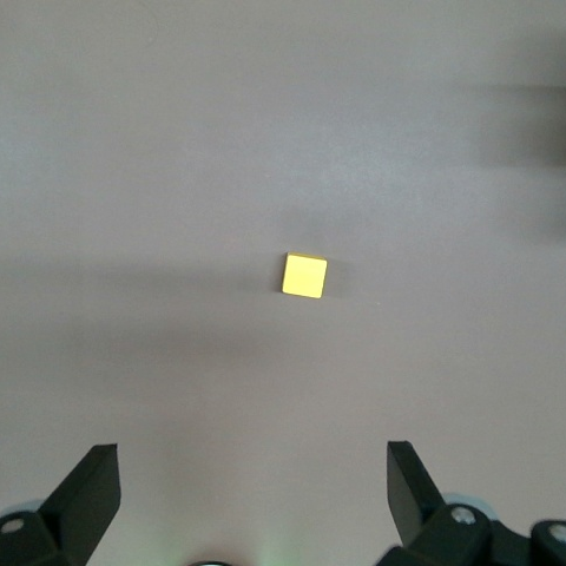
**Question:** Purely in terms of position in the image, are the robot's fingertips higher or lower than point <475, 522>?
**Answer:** Higher

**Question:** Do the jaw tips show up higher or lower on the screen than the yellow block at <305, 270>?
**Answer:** Lower

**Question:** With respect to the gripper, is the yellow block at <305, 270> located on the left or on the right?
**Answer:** Right

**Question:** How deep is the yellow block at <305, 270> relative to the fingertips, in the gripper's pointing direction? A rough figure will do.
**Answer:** 17 inches

